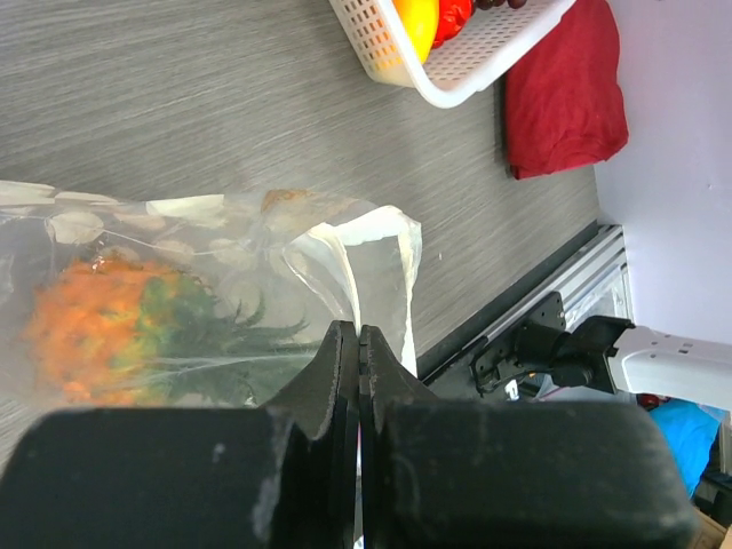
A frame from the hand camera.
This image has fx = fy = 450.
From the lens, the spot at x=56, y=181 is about thirty centimetres away.
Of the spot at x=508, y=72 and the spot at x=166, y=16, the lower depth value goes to the spot at x=166, y=16.
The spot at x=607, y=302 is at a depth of seventy-seven centimetres.
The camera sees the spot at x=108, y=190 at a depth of thirty-two centimetres.
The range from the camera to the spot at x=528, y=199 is sixty-one centimetres.
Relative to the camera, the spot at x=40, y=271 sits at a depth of twenty-eight centimetres.
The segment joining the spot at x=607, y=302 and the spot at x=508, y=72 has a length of forty-five centimetres.
